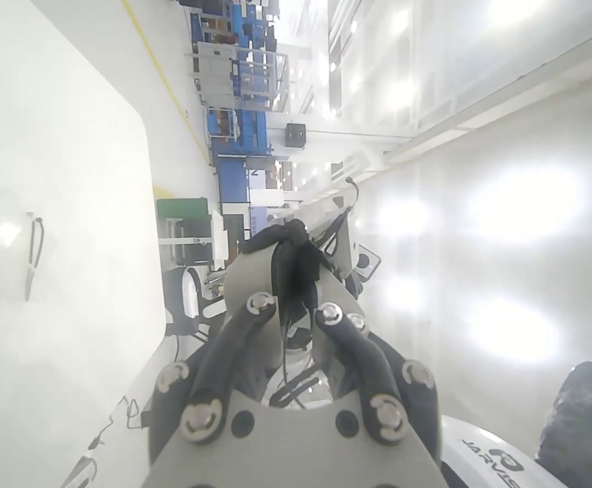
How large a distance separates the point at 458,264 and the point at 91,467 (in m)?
4.020

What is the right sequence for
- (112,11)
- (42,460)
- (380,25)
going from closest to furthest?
(42,460) → (112,11) → (380,25)

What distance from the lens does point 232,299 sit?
123 mm

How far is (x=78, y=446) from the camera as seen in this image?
0.308 m

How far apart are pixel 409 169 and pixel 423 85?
1280 mm

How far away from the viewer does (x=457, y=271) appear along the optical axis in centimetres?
341.4

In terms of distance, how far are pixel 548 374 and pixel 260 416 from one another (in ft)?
11.197

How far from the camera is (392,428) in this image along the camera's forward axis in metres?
0.058

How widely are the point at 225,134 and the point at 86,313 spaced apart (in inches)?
221.68

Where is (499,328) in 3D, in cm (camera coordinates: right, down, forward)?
(231.7, 96.5, 266.4)

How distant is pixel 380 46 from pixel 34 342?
6.266m

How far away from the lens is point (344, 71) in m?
5.901

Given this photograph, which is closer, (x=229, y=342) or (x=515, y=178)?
(x=229, y=342)

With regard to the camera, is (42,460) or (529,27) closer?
(42,460)

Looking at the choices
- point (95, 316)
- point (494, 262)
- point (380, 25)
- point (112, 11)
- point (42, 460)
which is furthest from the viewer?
point (380, 25)

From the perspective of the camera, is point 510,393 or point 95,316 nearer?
point 95,316

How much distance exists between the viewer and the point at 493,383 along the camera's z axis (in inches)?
111.12

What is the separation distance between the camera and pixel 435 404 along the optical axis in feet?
0.224

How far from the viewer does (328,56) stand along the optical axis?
233.11 inches

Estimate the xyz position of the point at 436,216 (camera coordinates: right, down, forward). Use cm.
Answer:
(220.3, -41.5, 374.1)

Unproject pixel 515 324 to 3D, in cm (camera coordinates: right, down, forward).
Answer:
(229.4, 85.0, 245.3)

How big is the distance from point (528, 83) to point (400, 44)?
9.625 feet

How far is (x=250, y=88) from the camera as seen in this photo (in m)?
4.880
